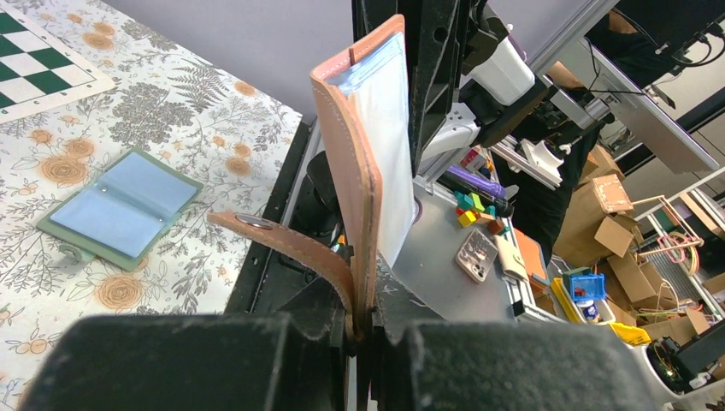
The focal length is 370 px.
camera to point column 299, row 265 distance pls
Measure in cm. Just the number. 52.5
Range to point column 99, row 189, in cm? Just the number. 43.0
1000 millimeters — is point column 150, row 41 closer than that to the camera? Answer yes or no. yes
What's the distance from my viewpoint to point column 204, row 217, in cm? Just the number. 49.6
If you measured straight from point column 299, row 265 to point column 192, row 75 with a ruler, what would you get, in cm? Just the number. 41.0
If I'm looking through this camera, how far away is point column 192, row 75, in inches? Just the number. 25.9
